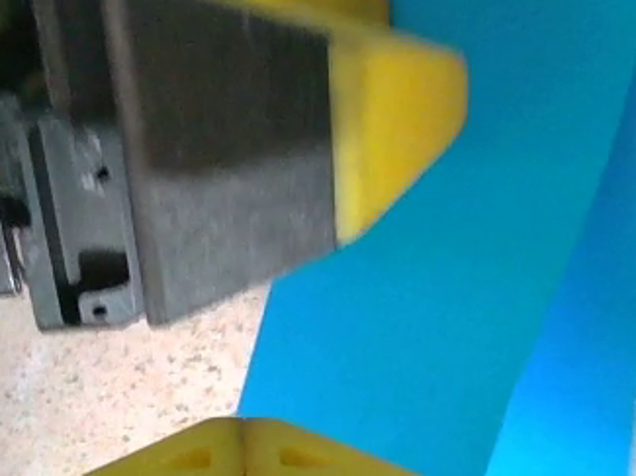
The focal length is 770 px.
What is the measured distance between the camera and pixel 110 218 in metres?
0.13

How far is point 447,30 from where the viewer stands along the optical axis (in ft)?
0.68

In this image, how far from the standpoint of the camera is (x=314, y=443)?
0.09 metres

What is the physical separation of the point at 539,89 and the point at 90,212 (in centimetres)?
11.3

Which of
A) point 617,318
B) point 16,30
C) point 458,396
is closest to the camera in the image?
point 16,30

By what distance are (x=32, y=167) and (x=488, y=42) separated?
0.402 ft

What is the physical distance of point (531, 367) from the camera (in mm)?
182

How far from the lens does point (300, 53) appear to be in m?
0.11

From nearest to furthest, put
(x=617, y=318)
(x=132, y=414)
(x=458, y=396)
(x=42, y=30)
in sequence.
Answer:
(x=42, y=30), (x=617, y=318), (x=458, y=396), (x=132, y=414)

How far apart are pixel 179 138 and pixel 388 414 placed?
0.12 m

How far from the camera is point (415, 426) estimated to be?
20.2cm

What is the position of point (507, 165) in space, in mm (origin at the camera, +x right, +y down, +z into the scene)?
(45, -18, 190)

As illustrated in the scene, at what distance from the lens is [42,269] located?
130mm

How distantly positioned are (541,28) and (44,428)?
0.27 meters

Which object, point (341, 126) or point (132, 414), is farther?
point (132, 414)

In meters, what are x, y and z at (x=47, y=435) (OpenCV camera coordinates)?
(-0.121, 0.089, 0.340)

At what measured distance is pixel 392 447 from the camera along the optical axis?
0.21m

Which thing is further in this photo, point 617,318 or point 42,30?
point 617,318

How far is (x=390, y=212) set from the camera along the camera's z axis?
21.3 centimetres

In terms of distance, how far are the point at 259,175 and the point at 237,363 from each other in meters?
0.14

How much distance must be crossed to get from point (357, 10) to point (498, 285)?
8.6cm

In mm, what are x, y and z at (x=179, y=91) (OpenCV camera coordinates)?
(-21, -22, 113)

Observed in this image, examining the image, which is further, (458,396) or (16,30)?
(458,396)
